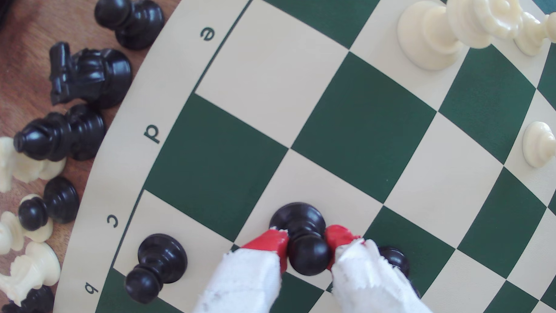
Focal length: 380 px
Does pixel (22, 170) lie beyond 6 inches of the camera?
No.
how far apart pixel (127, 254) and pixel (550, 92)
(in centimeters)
Approximately 18.4 centimeters.
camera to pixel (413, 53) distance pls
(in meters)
It's roughly 0.111 meters from the lens.
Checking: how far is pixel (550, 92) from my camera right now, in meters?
Depth: 0.115 meters.
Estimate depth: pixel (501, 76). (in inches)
It's roughly 4.5 inches from the lens.
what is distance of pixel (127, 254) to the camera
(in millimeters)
Maybe 126 millimeters.
